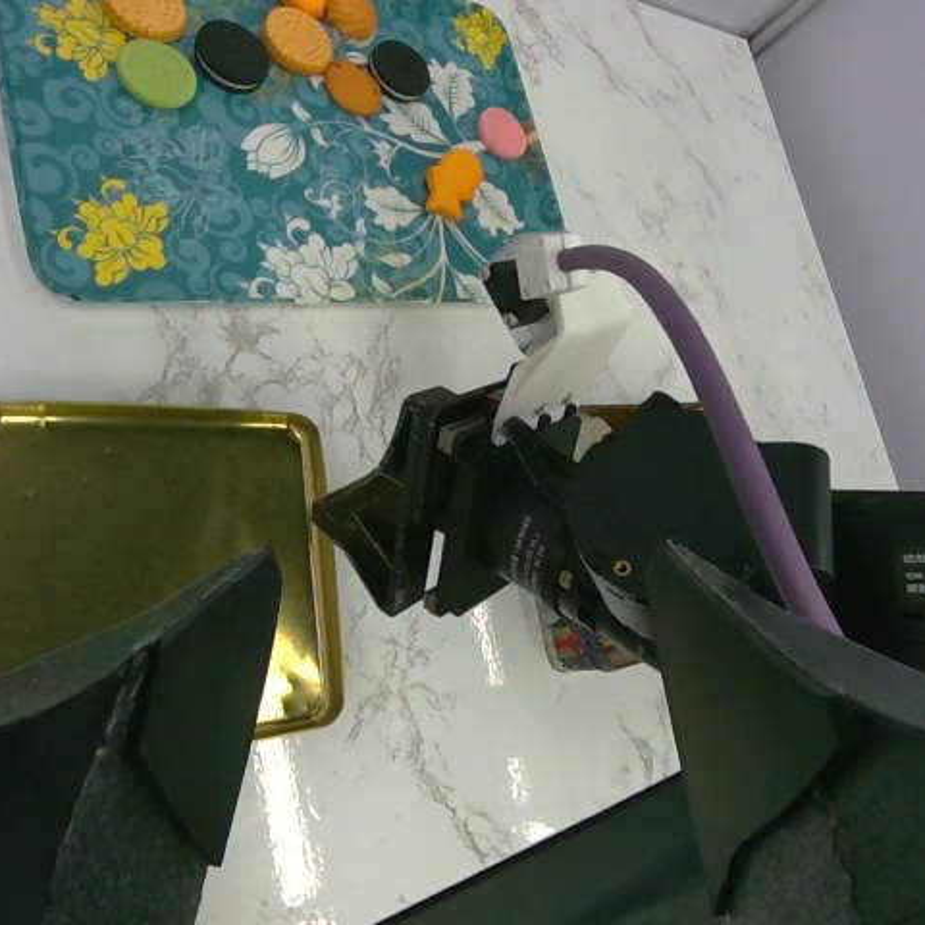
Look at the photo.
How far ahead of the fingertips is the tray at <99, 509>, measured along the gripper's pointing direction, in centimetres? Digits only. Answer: 14.2
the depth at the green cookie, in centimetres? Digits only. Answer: 44.4
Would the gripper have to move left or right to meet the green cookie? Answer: left
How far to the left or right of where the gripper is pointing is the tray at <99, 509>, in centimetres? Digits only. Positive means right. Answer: -18.2
